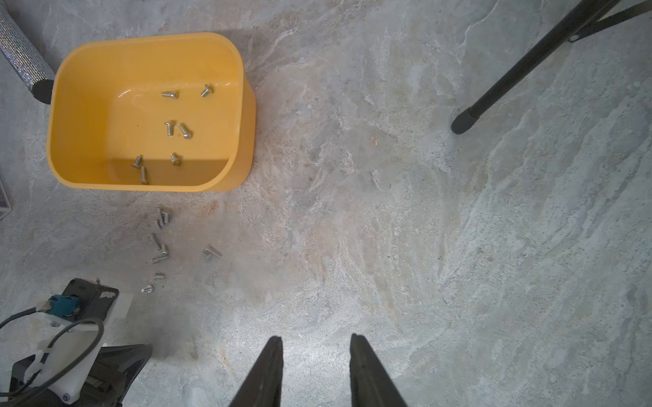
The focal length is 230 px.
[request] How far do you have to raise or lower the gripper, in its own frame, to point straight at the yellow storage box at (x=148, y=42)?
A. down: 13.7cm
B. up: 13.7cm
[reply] B. up: 13.7cm
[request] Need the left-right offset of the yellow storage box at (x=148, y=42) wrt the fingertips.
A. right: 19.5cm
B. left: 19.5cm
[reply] B. left: 19.5cm
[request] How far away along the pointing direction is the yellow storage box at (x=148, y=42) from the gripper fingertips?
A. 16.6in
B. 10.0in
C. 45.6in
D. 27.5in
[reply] B. 10.0in
